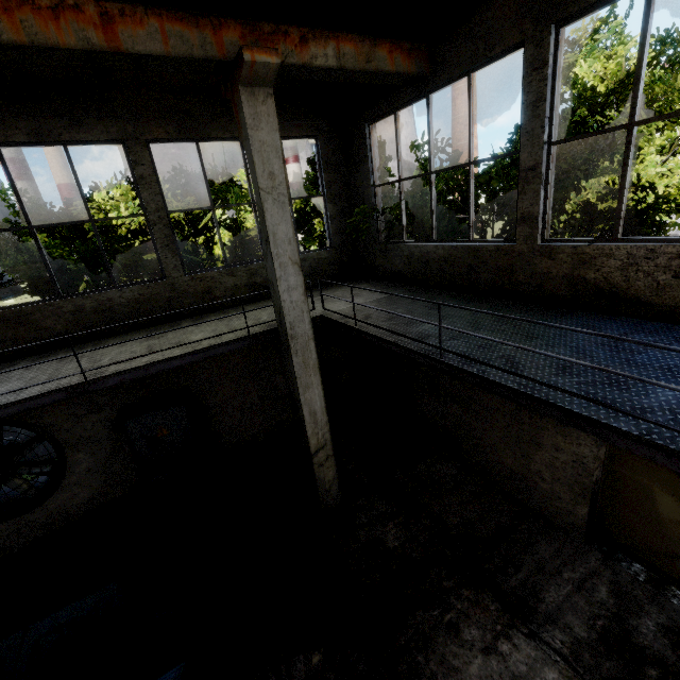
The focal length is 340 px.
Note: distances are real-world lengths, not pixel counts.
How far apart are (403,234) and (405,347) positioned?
409cm

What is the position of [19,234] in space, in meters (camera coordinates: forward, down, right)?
(15.82, -4.92, -14.91)

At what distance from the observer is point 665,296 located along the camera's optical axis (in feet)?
13.1

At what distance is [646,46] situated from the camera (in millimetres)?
3613

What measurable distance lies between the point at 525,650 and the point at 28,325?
9.53 metres

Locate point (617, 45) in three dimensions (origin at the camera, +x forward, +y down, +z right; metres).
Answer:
(9.22, -7.99, 7.53)

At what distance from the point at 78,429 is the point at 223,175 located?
1244 cm

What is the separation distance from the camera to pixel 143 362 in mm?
5211

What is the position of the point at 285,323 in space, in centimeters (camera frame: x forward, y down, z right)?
(561, -27, -90)

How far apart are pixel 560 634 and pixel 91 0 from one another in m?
9.60

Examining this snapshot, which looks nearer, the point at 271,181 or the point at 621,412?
the point at 621,412

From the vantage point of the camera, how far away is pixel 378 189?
817 cm

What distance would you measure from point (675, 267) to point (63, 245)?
23217 mm

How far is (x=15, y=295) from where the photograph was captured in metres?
61.0

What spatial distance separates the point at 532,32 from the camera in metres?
4.38

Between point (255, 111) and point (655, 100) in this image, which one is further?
point (655, 100)

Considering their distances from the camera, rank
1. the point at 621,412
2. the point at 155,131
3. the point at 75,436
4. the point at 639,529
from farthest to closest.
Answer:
the point at 75,436, the point at 155,131, the point at 639,529, the point at 621,412

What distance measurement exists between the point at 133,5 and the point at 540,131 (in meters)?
5.18

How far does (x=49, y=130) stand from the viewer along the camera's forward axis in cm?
582

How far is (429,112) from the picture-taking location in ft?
20.2

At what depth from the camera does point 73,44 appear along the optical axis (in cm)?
363

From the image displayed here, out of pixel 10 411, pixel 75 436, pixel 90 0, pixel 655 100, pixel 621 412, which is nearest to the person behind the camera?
pixel 621 412

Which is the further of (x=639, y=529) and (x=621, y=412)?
(x=639, y=529)
